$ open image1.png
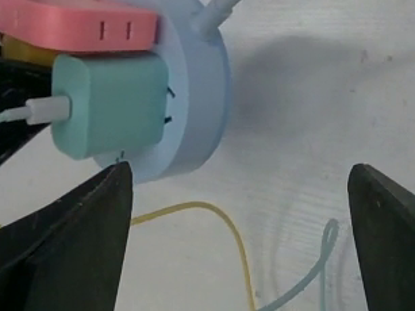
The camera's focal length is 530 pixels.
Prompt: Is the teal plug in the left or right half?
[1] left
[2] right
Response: [1]

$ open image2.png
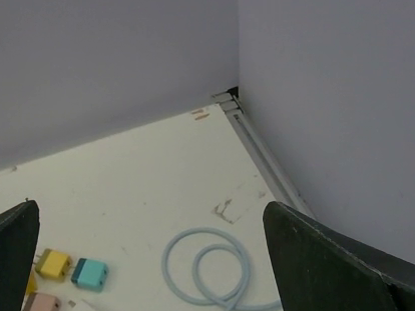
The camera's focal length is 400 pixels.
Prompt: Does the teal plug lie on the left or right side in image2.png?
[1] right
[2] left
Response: [2]

